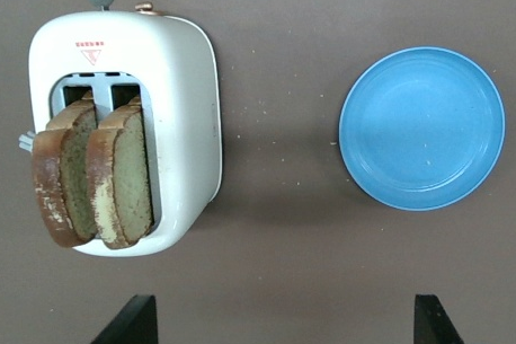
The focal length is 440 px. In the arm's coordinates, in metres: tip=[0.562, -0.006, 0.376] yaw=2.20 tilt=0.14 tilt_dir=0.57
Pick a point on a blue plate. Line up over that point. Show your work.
Blue plate: pixel (421, 116)
Spot straight below the gripper: (308, 117)
Gap right in the image ≈ 0.139 m
Gap up in the image ≈ -0.001 m
Image right, in the arm's axes = (cos(yaw), sin(yaw)) = (cos(2.20), sin(2.20)) = (-0.589, 0.808)
Image up, in the arm's axes = (-sin(yaw), cos(yaw)) = (-0.808, -0.589)
Move = gap right × image right + gap up × image up = 0.139 × (-0.589, 0.808) + (-0.001) × (-0.808, -0.589) = (-0.081, 0.113) m
New position = tip + move = (0.562, -0.006) + (-0.081, 0.113) = (0.481, 0.107) m
Length of the move = √((-0.081)² + 0.113²) = 0.139 m
Lined up already (within 0.02 m)? 0.139 ≥ 0.02, so no
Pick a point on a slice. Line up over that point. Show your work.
Slice: pixel (59, 146)
Spot straight below the gripper: (308, 117)
Gap right in the image ≈ -0.178 m
Gap up in the image ≈ 0.023 m (measured in the arm's xy plane; from this camera angle, the point appears below the landing spot)
Image right, in the arm's axes = (cos(yaw), sin(yaw)) = (cos(2.20), sin(2.20)) = (-0.589, 0.808)
Image up, in the arm's axes = (-sin(yaw), cos(yaw)) = (-0.808, -0.589)
Move = gap right × image right + gap up × image up = -0.178 × (-0.589, 0.808) + 0.023 × (-0.808, -0.589) = (0.086, -0.157) m
New position = tip + move = (0.562, -0.006) + (0.086, -0.157) = (0.648, -0.163) m
Length of the move = √(0.086² + (-0.157)²) = 0.179 m
Lined up already (within 0.02 m)? 0.179 ≥ 0.02, so no
